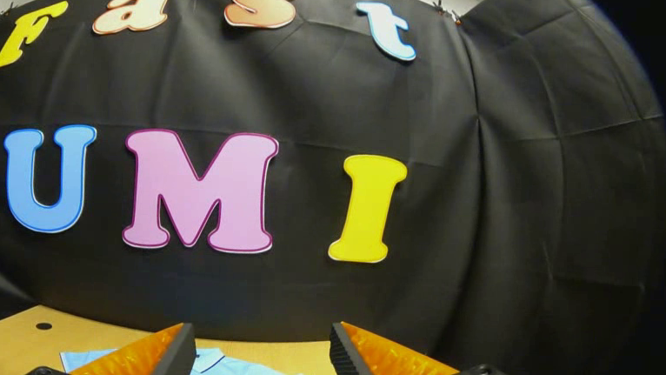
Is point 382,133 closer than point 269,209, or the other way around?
point 269,209

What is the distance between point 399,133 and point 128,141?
722 millimetres

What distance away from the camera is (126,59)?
0.55 m

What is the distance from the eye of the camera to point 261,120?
658 millimetres

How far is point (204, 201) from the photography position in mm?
587

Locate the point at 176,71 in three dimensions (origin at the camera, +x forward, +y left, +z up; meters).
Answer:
(0.597, 0.394, 0.364)

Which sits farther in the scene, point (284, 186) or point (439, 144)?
point (439, 144)

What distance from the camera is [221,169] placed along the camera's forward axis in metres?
0.61

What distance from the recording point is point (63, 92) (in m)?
0.46

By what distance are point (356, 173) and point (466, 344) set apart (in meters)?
0.72

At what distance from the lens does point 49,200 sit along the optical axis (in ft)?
1.43

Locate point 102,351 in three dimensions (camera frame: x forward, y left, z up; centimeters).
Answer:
(36.6, 50.4, -43.9)

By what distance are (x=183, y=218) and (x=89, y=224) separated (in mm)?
261

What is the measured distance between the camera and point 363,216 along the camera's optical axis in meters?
0.71

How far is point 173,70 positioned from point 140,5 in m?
0.39

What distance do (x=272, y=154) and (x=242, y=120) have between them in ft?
0.41

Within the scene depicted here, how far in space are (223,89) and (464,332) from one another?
108.5cm

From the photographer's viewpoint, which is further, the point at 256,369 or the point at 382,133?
the point at 382,133

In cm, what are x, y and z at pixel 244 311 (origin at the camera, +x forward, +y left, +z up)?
(62.9, 21.4, -36.5)

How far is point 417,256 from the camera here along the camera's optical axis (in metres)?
0.76

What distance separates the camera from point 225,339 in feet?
2.06
